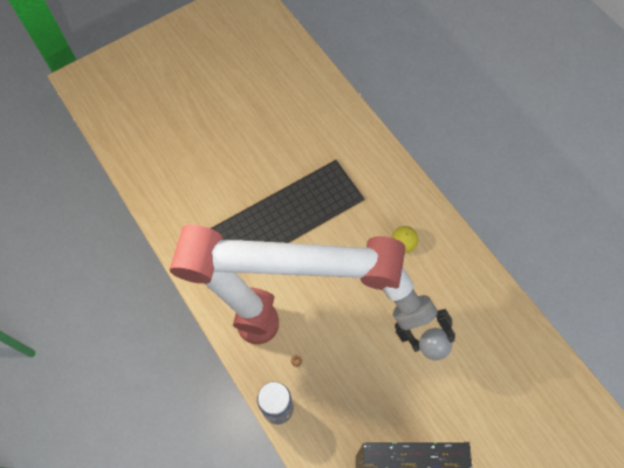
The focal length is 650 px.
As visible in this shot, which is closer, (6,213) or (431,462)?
(431,462)

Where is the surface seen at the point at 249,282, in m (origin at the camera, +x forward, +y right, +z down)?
(1.504, -0.145, 0.114)

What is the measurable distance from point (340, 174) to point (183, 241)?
0.603 metres

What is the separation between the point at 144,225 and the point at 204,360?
2.308ft

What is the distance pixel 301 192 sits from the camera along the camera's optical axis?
5.189 ft

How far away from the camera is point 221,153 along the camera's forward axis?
164.5cm

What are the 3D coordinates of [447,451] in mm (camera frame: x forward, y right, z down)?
(1076, 227, 363)

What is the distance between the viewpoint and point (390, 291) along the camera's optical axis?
122.1 centimetres

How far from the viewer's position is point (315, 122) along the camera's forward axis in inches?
66.11

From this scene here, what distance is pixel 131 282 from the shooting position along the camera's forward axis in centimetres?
222.8

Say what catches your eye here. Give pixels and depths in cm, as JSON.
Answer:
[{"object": "keyboard", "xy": [294, 207], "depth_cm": 156.5}, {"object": "ball", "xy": [434, 344], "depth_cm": 127.9}]

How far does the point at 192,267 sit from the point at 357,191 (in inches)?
24.39

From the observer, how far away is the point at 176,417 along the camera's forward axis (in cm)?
204.2

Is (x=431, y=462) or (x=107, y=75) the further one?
(x=107, y=75)

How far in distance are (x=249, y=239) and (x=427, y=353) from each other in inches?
19.81

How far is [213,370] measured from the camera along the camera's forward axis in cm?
210.1

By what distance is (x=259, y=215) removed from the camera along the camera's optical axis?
1.554 meters

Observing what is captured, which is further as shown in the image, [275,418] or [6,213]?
[6,213]
